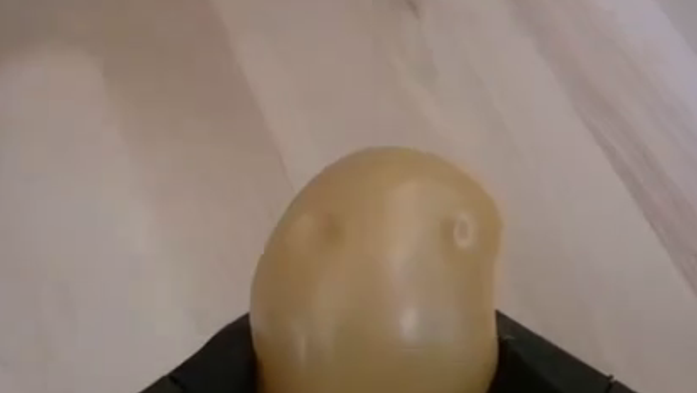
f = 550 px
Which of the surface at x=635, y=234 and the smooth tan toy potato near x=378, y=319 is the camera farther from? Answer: surface at x=635, y=234
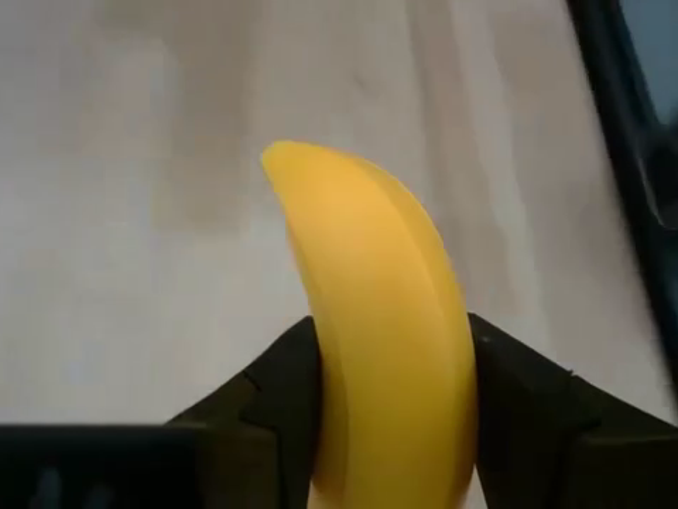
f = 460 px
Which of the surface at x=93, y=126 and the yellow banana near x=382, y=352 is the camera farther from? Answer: surface at x=93, y=126
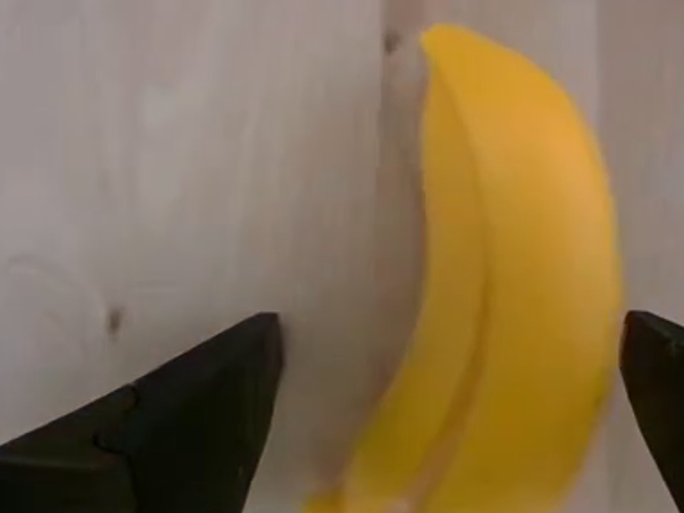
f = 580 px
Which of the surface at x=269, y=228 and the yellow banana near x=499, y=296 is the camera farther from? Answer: surface at x=269, y=228
